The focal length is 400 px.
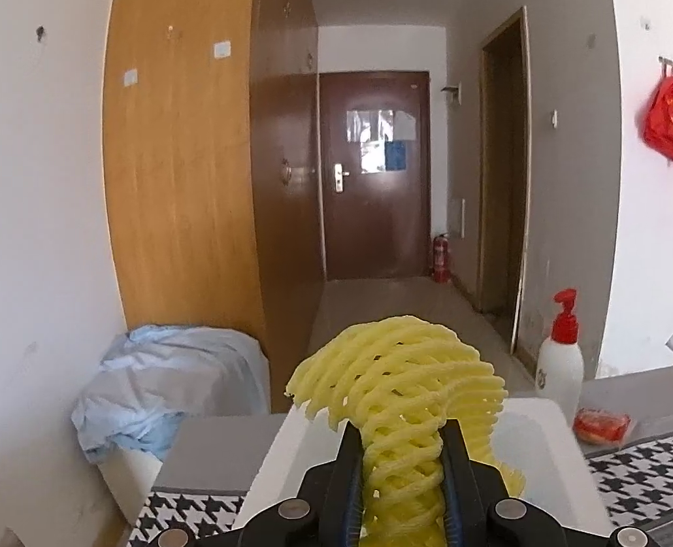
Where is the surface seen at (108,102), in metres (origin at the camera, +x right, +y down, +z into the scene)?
(-0.863, -0.652, 1.224)

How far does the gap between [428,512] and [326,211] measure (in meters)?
3.770

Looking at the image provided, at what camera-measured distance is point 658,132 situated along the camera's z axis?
98.3 centimetres

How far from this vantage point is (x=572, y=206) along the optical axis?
148.6 cm

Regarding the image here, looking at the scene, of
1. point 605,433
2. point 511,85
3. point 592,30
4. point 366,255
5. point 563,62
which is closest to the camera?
point 605,433

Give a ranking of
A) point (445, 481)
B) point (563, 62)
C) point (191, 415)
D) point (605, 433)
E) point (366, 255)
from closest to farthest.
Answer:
point (445, 481) < point (605, 433) < point (191, 415) < point (563, 62) < point (366, 255)

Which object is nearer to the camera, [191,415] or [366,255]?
[191,415]

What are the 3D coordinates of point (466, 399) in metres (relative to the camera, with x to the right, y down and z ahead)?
(0.040, 0.039, 0.115)

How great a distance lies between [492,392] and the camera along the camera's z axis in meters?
0.122

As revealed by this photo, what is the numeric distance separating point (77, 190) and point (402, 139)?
3.030 m

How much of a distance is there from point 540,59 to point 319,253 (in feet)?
7.770

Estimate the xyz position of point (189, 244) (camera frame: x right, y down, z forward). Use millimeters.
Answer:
(-521, -111, 1355)

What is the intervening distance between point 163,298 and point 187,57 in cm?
86.6

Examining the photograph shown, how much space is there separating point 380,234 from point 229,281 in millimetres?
2602

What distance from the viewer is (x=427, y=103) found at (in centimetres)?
350.8

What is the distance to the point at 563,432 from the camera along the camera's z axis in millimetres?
196

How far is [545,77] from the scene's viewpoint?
1.598 m

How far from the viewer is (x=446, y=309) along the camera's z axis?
9.679ft

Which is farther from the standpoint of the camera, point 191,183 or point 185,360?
point 191,183

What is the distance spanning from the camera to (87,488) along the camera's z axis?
974mm

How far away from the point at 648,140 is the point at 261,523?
1551mm

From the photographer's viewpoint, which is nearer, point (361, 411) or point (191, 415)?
point (361, 411)

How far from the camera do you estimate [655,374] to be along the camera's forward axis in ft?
1.621
